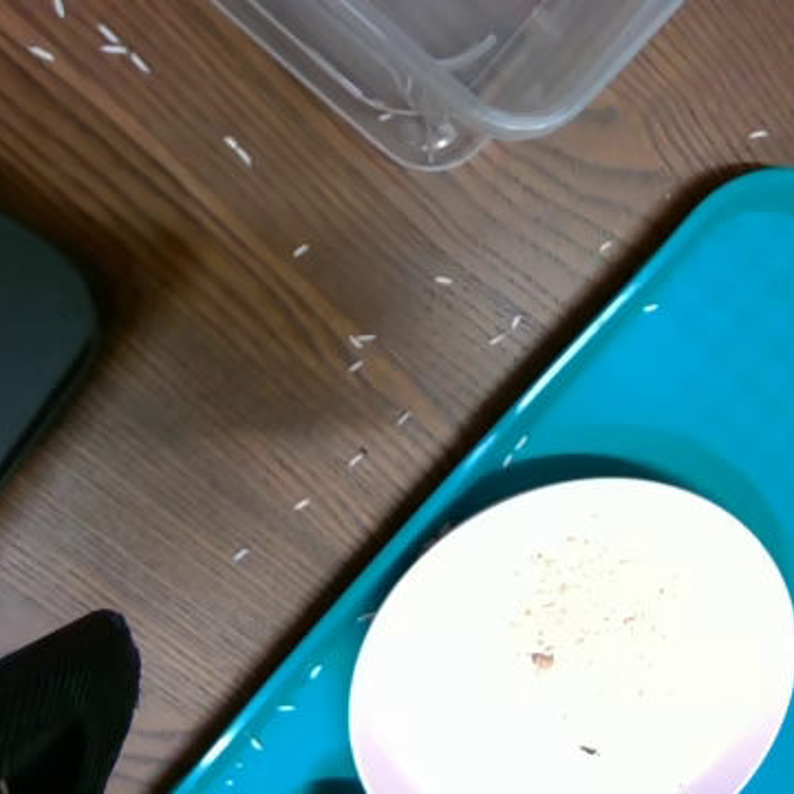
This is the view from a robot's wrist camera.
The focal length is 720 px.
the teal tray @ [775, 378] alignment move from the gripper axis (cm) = right by 12 / down by 5
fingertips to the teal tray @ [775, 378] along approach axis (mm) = 197
